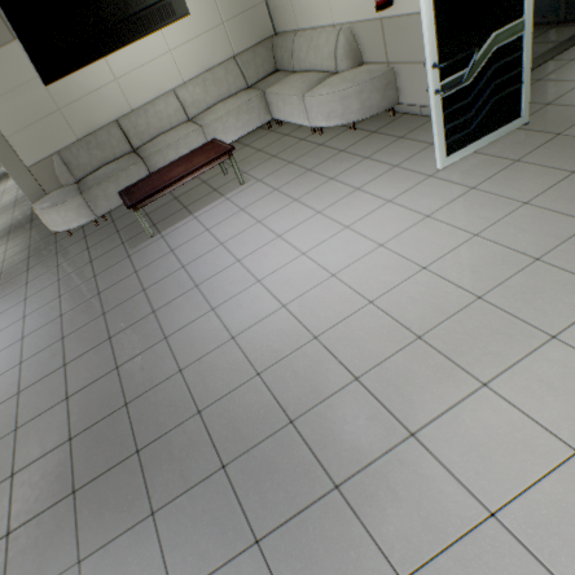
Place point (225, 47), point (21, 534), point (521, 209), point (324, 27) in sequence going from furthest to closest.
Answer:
point (225, 47)
point (324, 27)
point (521, 209)
point (21, 534)

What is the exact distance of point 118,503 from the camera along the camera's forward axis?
2489 mm

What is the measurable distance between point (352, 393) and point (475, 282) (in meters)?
1.19

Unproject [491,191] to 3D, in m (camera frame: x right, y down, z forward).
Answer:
(1.71, -0.82, 3.81)

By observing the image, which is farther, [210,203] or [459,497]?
[210,203]

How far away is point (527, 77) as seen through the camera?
13.8 ft

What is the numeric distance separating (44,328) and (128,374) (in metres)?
1.80

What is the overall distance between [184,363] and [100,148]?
481 cm

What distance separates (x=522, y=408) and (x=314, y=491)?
1.16 meters

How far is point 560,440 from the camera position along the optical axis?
211 centimetres

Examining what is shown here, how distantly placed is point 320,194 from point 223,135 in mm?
2814

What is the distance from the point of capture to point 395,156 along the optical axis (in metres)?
4.88

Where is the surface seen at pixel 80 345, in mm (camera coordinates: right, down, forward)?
(-2108, 589, 3973)

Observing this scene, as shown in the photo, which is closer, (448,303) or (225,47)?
(448,303)

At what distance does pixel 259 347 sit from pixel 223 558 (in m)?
1.46

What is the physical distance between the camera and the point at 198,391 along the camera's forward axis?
3.02 meters

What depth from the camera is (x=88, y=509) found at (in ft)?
8.23

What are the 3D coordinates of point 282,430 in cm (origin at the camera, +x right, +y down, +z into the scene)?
(-4, 90, 257)

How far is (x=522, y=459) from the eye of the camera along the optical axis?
209 cm

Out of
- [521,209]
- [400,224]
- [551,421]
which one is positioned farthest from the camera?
[400,224]

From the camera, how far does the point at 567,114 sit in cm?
437

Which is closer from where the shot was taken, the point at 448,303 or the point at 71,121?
the point at 448,303

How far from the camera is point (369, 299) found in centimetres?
323
